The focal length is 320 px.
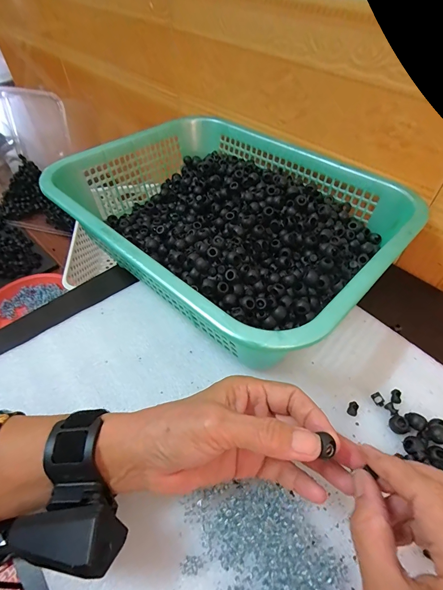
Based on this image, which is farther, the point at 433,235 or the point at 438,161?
the point at 433,235

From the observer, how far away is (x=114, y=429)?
0.219 metres

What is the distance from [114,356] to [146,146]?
0.330m

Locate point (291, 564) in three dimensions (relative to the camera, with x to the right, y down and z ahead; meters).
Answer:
(0.049, 0.190, 0.225)

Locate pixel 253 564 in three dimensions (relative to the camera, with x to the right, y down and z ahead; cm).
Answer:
(2.2, 19.1, 22.6)

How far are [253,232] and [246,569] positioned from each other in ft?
1.041

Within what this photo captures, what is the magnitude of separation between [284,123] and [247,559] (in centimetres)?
50.9

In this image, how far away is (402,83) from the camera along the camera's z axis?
332 millimetres

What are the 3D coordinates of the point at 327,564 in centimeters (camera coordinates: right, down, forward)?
(7.5, 19.1, 22.7)

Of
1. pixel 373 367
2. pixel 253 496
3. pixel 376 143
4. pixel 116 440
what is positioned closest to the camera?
pixel 116 440

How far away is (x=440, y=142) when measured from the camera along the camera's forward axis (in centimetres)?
33.4

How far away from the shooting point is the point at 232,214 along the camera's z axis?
1.416 feet

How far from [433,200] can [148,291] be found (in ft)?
1.157

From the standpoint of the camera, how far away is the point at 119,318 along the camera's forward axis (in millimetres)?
370

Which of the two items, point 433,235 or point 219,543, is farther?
point 433,235

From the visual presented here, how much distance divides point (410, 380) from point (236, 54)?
1.621 ft

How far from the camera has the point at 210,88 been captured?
531 mm

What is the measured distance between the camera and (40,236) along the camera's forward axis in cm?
79.5

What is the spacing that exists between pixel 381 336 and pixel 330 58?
0.325 metres

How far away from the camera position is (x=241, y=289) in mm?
337

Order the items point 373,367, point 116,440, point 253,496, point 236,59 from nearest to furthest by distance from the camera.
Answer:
point 116,440
point 253,496
point 373,367
point 236,59

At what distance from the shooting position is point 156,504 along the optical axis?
9.87 inches

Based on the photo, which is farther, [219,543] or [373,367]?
[373,367]
